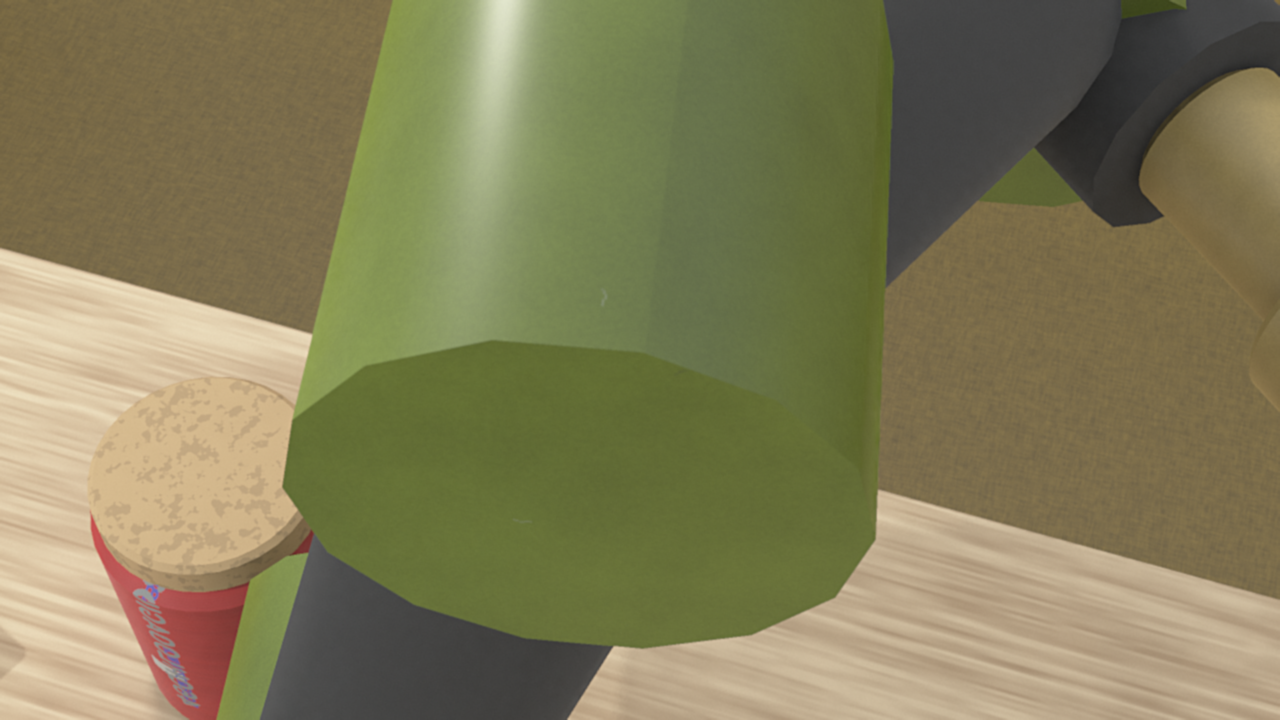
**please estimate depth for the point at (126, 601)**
Estimated at 61.0 cm.

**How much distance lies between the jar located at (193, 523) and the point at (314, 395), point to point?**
32.0 cm or so.

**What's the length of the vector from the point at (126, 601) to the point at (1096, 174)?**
That's roughly 32.3 cm.

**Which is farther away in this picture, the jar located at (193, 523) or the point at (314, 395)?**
The jar located at (193, 523) is the farther one.

